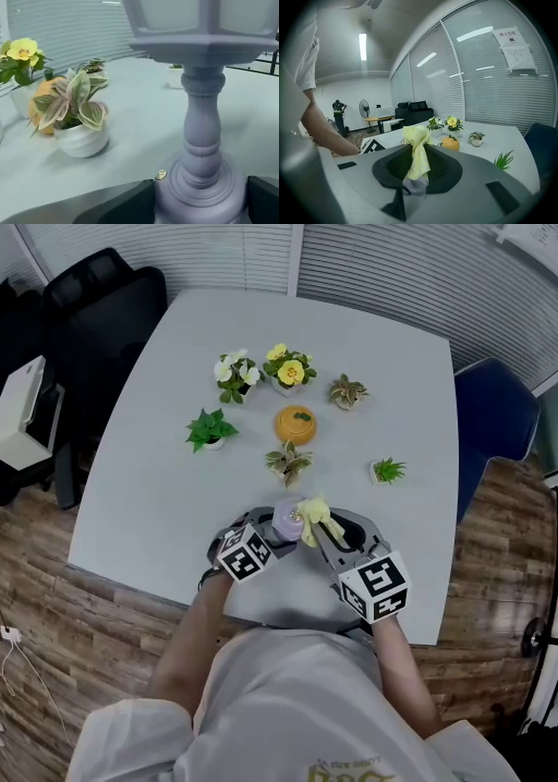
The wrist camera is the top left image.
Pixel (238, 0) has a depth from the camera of 2.6 cm.
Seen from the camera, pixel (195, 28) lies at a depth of 3.4 cm.
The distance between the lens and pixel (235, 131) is 15.0 cm.
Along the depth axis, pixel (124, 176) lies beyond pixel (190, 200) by 6.6 cm.
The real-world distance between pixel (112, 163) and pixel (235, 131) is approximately 15.1 cm.
